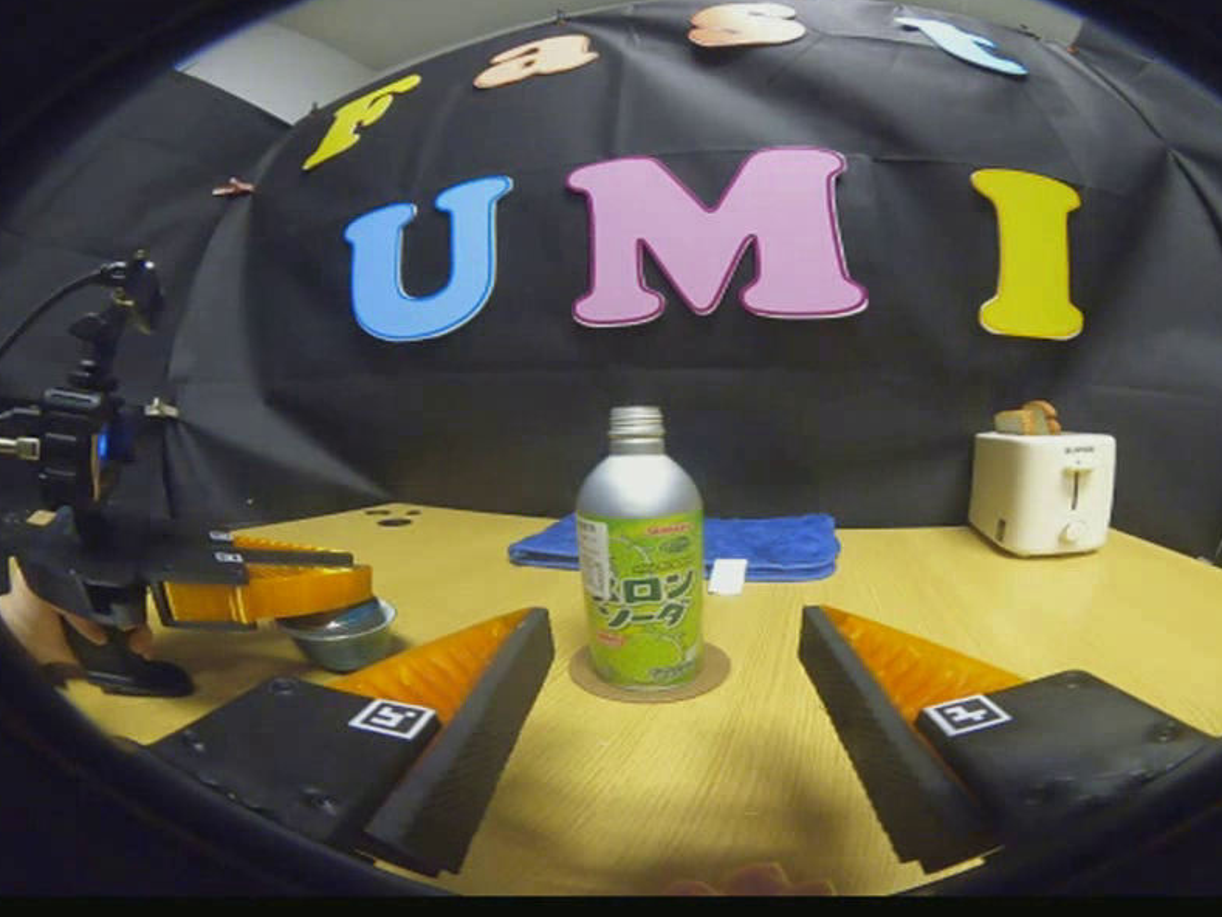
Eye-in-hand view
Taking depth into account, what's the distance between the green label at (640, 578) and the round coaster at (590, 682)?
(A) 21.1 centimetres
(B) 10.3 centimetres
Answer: B
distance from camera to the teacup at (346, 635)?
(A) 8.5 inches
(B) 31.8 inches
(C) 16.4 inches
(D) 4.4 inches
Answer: A
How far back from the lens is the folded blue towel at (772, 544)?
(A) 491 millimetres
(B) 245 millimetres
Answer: A
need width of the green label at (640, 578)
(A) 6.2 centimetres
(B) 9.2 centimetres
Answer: A
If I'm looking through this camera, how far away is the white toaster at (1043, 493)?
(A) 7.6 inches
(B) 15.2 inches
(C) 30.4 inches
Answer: B
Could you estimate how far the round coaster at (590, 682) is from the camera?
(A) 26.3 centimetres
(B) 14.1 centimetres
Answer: A
